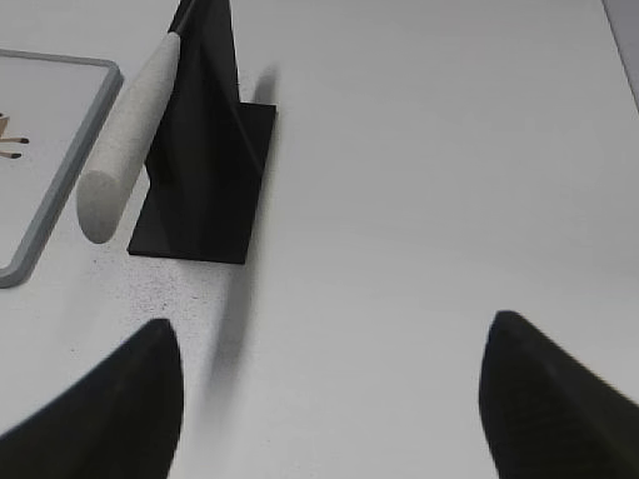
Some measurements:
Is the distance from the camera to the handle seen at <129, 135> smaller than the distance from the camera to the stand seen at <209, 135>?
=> yes
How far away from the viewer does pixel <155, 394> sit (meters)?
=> about 0.10 m
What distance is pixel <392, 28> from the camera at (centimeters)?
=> about 57 cm
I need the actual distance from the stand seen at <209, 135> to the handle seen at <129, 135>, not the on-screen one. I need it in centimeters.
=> about 13 cm
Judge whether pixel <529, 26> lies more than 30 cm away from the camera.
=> yes
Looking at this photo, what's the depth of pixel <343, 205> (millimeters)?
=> about 442 mm
